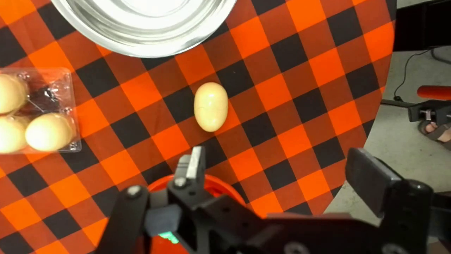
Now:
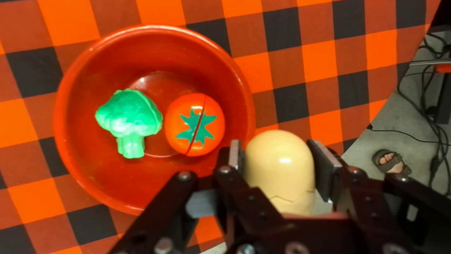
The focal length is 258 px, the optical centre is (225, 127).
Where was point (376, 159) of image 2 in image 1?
[421, 127]
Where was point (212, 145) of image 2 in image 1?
hidden
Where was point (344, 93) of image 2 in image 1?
[321, 158]
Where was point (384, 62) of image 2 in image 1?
[350, 126]
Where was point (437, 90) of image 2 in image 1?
out of view
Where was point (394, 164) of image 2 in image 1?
[443, 130]
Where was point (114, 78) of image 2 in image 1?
hidden
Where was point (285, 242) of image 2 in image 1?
on the gripper
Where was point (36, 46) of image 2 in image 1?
[106, 188]
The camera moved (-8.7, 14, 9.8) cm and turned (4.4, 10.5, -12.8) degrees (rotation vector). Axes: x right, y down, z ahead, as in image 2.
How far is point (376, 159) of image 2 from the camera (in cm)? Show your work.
Match in image 1: (421, 127)
Lens distortion: small
With the camera's turn undone = (421, 127) rotated by (-4.4, -10.5, 12.8) degrees = (350, 180)
Disparity in x = 350 - 376 = -26 px
Pixels from centre = 350 - 225 = 125 px
Depth = (focal length * move right - pixels from centre * move ahead) / disparity = (258 * (-8.7) - 125 * 9.8) / (-26) = (-2244.6 - 1225) / (-26) = -3469.6 / (-26) = 133.4 cm
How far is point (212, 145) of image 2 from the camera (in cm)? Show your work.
Match in image 1: hidden, so can't triangulate
Estimated depth: about 24.0 cm
